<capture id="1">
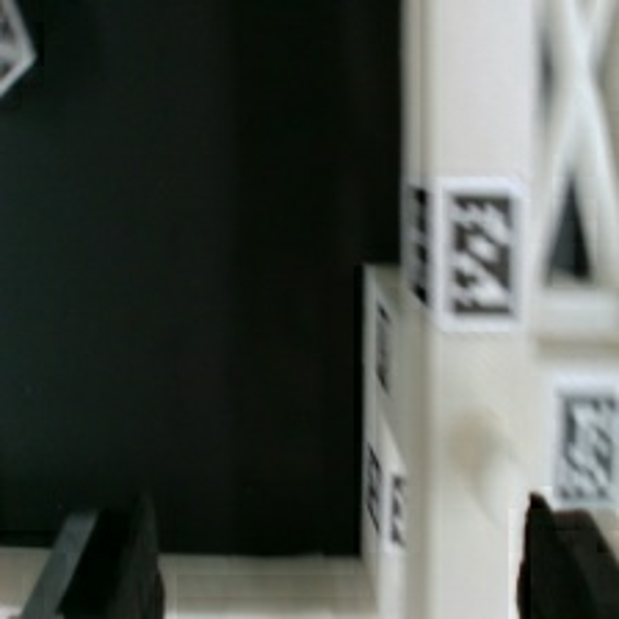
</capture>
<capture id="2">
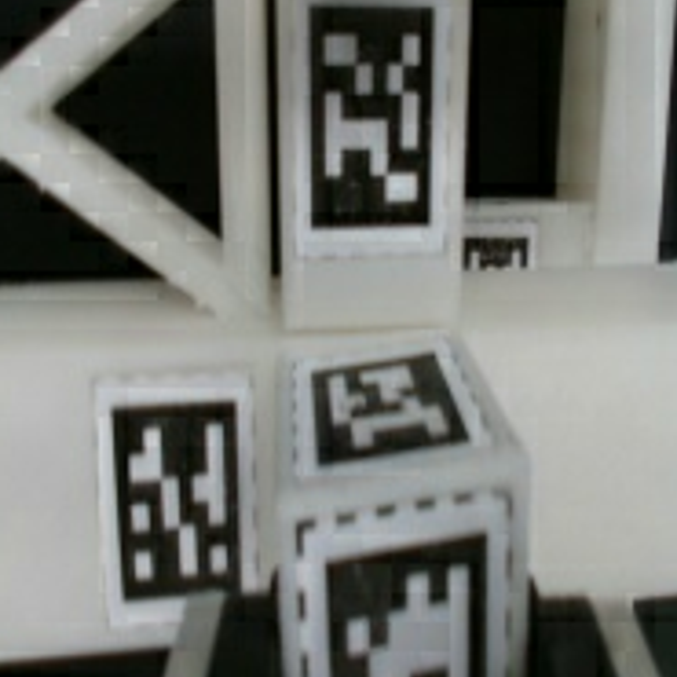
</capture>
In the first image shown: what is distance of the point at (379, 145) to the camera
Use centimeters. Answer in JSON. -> {"result_cm": 22.2}
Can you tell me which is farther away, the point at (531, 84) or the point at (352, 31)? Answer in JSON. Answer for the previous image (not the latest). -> {"result": "point at (352, 31)"}
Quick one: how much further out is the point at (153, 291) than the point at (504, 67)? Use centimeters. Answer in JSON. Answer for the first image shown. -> {"result_cm": 9.9}
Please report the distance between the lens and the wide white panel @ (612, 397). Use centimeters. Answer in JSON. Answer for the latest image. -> {"result_cm": 10.3}
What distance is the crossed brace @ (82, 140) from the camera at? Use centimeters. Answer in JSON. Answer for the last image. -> {"result_cm": 10.7}
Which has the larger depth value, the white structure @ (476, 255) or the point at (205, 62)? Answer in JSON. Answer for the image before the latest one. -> {"result": "point at (205, 62)"}
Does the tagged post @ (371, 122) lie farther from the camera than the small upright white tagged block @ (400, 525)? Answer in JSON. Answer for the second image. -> {"result": true}
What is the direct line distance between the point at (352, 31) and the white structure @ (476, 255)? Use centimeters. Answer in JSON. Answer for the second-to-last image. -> {"result_cm": 11.4}
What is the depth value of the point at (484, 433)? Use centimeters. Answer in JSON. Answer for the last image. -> {"result_cm": 7.1}
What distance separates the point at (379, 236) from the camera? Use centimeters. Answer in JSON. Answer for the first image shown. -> {"result_cm": 22.7}
